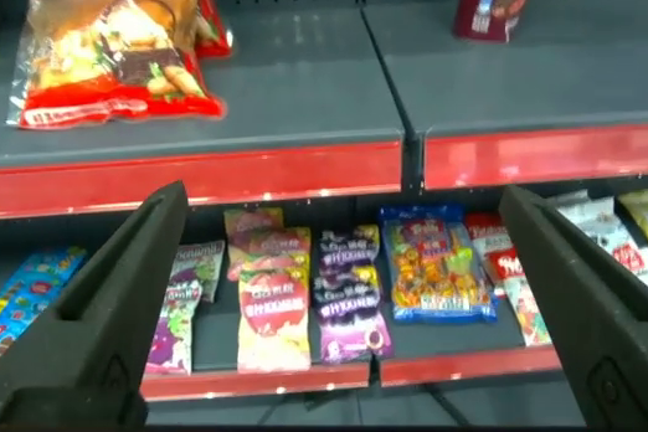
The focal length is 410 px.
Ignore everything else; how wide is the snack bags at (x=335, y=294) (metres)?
0.11

